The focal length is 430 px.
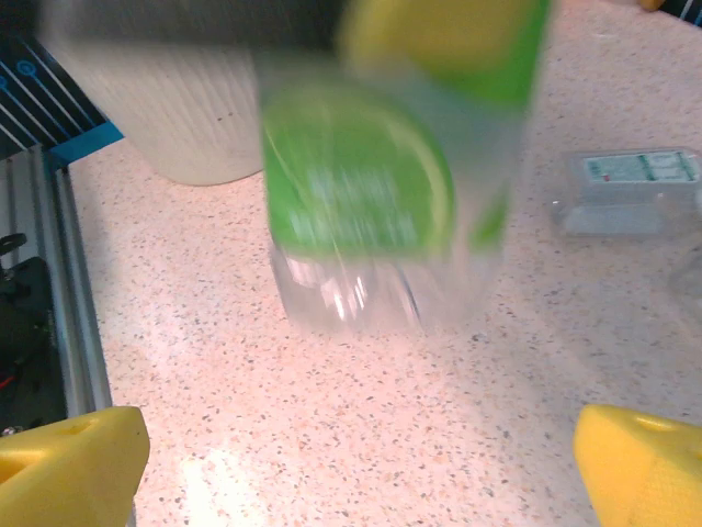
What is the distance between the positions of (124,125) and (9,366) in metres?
0.240

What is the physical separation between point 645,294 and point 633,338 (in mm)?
39

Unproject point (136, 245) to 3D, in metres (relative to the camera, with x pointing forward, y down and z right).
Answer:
(0.440, -0.023, -0.223)

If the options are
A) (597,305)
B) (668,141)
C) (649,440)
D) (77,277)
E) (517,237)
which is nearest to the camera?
(649,440)

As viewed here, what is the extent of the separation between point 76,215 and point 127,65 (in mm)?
224

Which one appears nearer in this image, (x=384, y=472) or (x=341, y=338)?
(x=384, y=472)

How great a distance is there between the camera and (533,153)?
0.415m

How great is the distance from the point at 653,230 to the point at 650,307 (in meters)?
0.073

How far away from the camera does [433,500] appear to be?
0.275m

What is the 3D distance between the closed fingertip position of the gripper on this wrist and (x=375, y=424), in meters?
0.227

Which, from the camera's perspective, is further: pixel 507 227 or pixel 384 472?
pixel 507 227

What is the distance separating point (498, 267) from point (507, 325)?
53mm

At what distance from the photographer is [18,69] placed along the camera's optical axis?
50.6cm

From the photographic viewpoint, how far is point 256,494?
0.294m

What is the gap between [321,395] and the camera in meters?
0.324

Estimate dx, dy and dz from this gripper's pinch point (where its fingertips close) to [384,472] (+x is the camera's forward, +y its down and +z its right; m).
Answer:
(0.195, 0.103, 0.020)

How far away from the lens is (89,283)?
1.398 ft

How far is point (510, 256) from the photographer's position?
1.180 ft

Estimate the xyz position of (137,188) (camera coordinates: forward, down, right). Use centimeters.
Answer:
(48.8, -9.1, -24.6)

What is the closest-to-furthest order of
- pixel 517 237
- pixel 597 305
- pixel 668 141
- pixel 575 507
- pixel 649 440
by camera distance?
1. pixel 649 440
2. pixel 575 507
3. pixel 597 305
4. pixel 517 237
5. pixel 668 141

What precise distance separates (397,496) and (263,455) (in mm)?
99

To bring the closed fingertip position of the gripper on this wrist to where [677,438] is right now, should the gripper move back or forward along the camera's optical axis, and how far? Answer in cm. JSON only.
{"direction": "back", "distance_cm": 2.1}

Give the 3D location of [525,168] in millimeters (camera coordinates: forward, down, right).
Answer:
(407, -94, 165)

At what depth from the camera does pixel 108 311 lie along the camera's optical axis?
40.1cm

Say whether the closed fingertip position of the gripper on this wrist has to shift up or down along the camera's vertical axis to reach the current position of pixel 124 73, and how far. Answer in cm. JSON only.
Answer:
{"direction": "up", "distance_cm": 19.4}

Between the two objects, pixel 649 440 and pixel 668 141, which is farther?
pixel 668 141

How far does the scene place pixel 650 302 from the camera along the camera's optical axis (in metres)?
0.318
